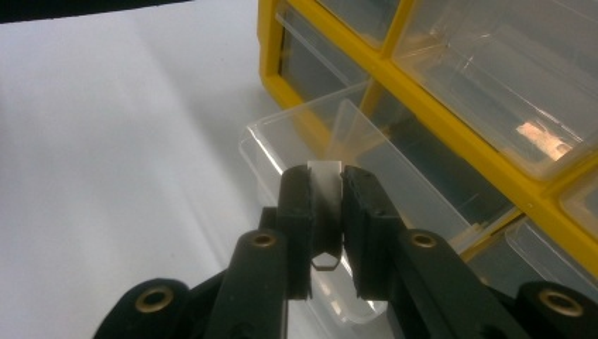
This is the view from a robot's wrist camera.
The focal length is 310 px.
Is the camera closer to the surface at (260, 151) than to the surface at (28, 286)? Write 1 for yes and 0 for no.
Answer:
1
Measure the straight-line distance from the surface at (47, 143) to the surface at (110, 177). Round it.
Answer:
Roughly 7 cm
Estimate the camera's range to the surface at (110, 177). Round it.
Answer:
Roughly 25 cm
